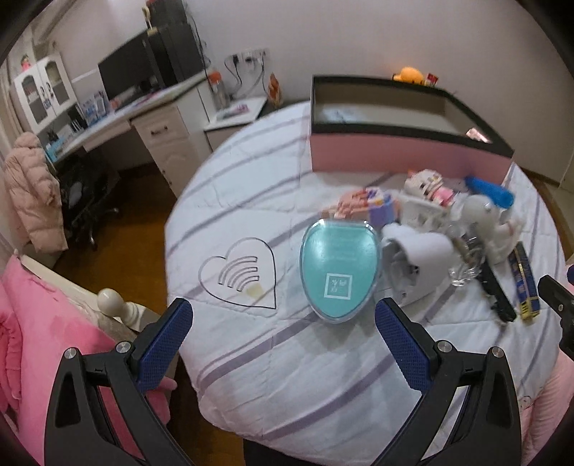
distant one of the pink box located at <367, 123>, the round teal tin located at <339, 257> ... the pink box
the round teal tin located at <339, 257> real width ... 50 mm
